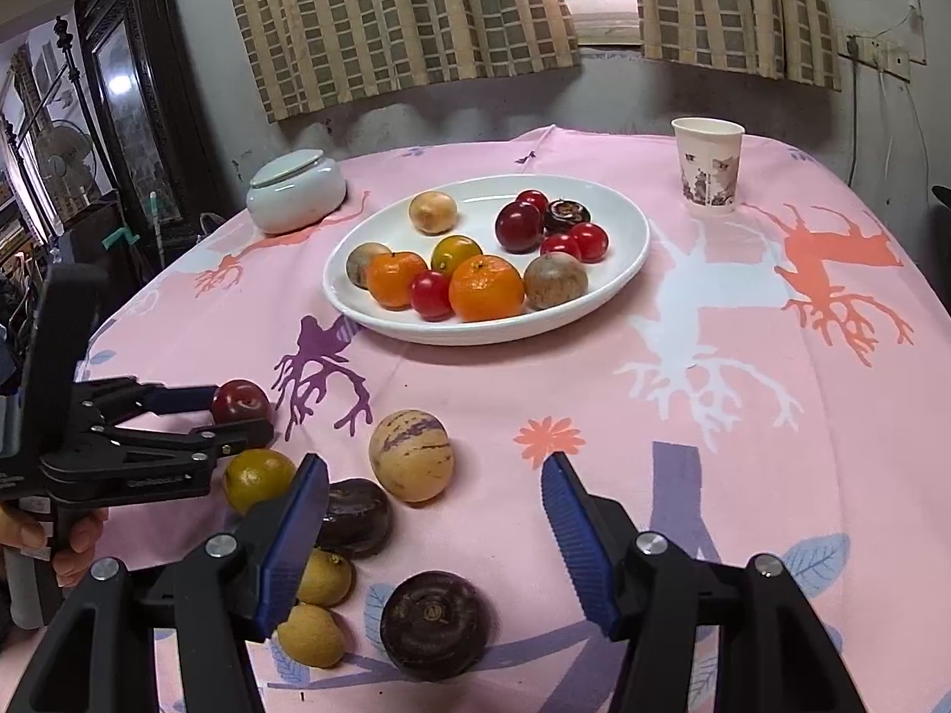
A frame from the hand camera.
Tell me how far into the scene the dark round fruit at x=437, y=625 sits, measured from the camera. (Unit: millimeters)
128
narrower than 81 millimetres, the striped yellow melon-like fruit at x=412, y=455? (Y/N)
Y.
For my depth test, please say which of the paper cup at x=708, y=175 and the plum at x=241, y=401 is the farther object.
paper cup
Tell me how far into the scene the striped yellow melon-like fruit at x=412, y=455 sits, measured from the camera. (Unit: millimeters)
172
